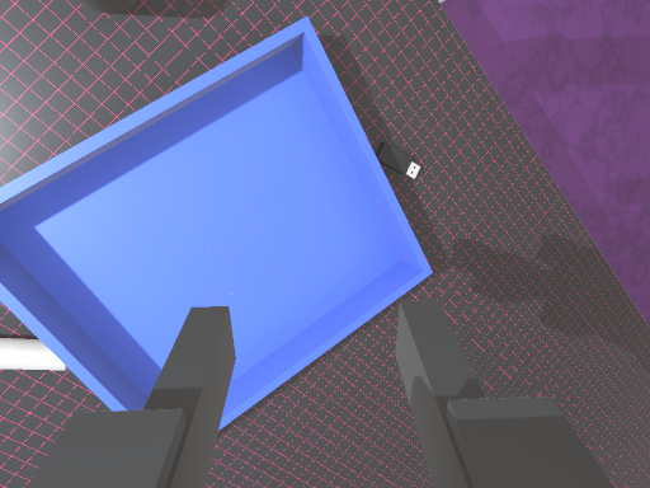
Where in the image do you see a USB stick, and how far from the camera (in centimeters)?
(396, 160), 35.0 centimeters

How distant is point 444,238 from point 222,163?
226 mm

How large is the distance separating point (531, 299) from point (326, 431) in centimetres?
27.2

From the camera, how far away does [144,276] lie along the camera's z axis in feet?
1.006

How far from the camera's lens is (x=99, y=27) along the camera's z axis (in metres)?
0.267

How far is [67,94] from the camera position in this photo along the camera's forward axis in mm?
269

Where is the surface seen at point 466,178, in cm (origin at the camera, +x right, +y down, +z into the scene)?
(14.0, -6.5, 39.0)

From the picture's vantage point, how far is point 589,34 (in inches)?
58.95

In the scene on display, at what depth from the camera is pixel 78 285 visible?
11.52 inches

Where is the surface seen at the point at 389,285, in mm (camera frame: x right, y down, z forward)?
(57, 37, 353)

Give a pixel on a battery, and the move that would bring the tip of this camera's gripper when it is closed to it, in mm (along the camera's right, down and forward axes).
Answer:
(28, 355), offset (-205, 51, 153)

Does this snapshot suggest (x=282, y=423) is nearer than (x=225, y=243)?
No

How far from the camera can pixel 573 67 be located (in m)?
1.504

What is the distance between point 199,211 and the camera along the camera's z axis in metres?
0.310

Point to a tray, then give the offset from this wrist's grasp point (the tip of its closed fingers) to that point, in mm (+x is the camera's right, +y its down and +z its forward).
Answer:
[211, 229], offset (-88, -39, 193)

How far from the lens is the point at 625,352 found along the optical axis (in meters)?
0.531

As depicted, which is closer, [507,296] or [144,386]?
[144,386]

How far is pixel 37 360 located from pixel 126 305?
0.215ft

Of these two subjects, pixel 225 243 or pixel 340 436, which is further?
pixel 340 436

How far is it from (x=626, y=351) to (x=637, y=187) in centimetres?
162.5
